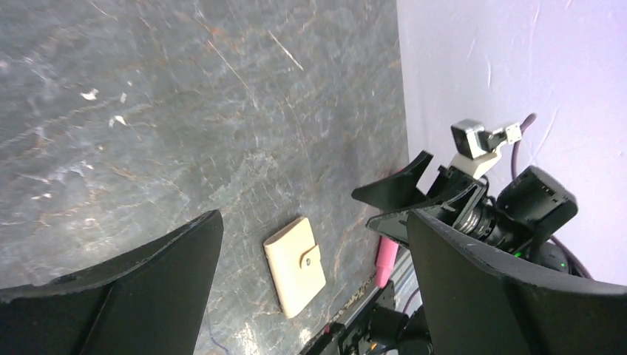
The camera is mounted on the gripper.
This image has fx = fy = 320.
distance from camera to the point at column 137, row 96 in mm?
approx. 258 mm
please estimate depth for the point at column 361, row 206
Use mm.
approx. 560 mm
Between the point at column 432, row 50 and the point at column 240, row 309, what's the distance in mm?
approx. 626 mm
Along the viewing direction, how far away is the point at column 240, row 309 in mm?
approx. 348 mm
Between the point at column 365, row 312 and the point at column 432, row 50, which is further from where the shot was taken?
the point at column 432, row 50
does the camera sit more than 1000 mm from the point at column 517, row 89
nope
